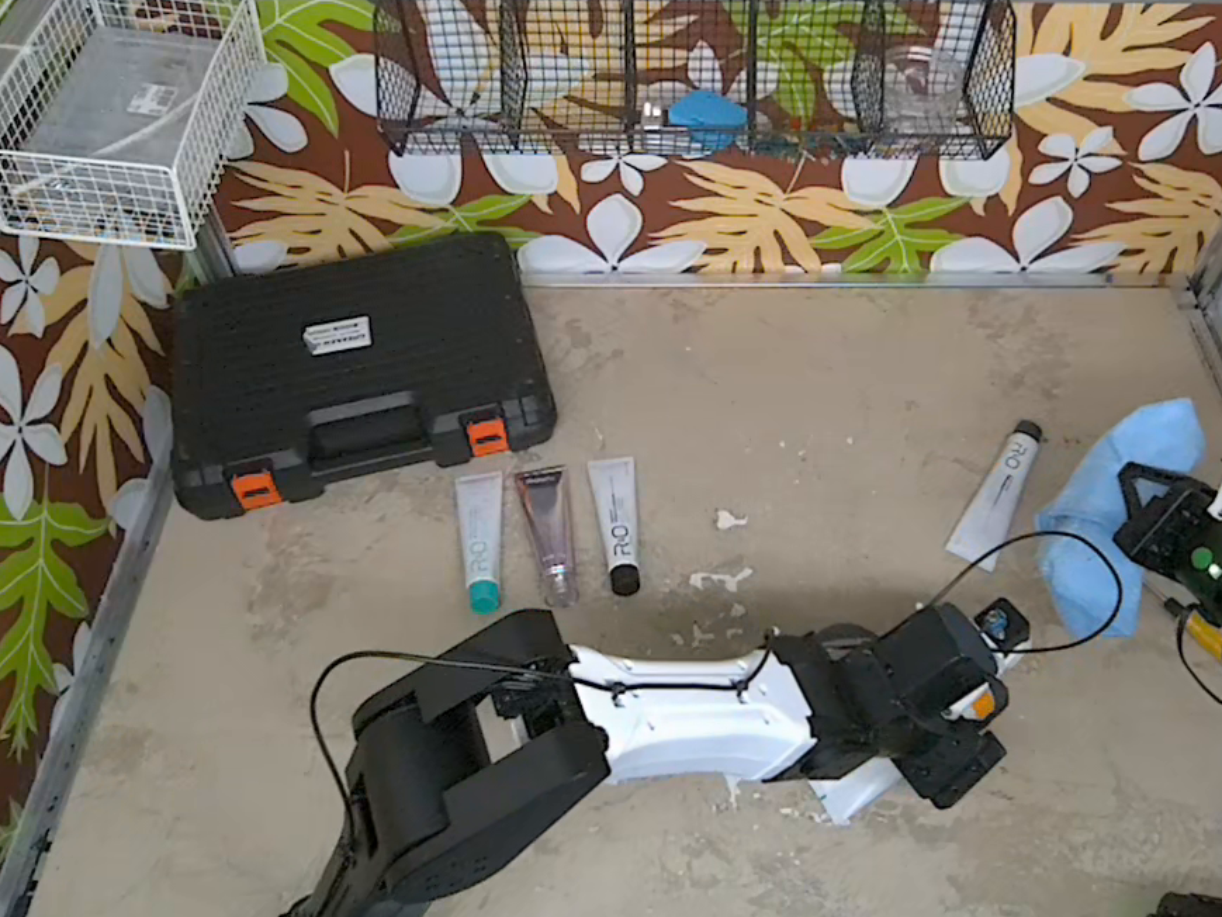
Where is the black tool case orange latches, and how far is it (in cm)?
(298, 379), 105.9 cm
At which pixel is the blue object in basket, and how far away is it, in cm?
(710, 118), 96.4 cm
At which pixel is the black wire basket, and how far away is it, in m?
(513, 45), 0.992 m
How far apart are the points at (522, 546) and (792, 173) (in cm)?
51.3
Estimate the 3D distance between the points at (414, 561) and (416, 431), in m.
0.13
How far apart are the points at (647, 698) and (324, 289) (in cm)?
76.7
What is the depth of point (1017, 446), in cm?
105.1
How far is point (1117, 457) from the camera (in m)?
0.81
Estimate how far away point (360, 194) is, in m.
1.19
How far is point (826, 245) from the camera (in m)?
1.24
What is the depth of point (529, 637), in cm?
51.2
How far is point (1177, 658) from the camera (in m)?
0.71
